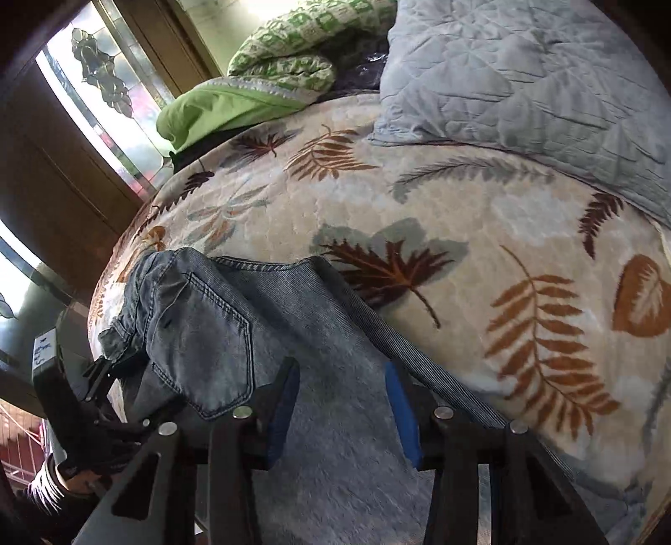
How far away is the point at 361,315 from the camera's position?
188mm

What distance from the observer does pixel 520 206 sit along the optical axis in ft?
0.717

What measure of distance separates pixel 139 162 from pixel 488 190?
1.067 metres

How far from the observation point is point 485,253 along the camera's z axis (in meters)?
0.208

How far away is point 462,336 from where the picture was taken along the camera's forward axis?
18.2 cm

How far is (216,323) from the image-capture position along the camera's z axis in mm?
212

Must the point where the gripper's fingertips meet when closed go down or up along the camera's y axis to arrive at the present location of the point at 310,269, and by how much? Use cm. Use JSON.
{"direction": "up", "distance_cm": 5.8}

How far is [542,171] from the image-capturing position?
0.222 metres

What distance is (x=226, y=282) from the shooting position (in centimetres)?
22.3

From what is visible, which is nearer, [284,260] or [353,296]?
[353,296]

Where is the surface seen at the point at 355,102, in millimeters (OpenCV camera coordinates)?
(29, -366, 387)

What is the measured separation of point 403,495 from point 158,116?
2.511 ft

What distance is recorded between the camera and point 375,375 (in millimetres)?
163

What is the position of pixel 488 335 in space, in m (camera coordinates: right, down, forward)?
(0.116, 0.031, 0.176)

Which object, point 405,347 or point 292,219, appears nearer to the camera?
point 405,347

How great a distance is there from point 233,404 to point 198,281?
0.121 m

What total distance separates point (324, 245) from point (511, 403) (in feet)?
0.731

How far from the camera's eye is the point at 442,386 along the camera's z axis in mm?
152

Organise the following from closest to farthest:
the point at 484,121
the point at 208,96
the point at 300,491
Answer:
the point at 300,491
the point at 484,121
the point at 208,96

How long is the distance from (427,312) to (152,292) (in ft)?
0.913

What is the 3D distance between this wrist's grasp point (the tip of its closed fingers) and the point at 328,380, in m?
0.047

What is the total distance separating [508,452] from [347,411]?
11.4 cm

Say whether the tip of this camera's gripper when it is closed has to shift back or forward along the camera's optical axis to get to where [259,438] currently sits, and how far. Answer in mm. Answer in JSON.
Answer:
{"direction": "back", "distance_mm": 60}

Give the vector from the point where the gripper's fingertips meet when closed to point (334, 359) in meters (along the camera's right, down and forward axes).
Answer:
(-0.005, 0.008, 0.046)

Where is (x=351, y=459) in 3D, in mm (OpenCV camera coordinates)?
(7, 105, 142)

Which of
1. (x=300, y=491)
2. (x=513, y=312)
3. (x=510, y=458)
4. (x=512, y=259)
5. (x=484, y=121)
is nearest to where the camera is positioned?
(x=510, y=458)
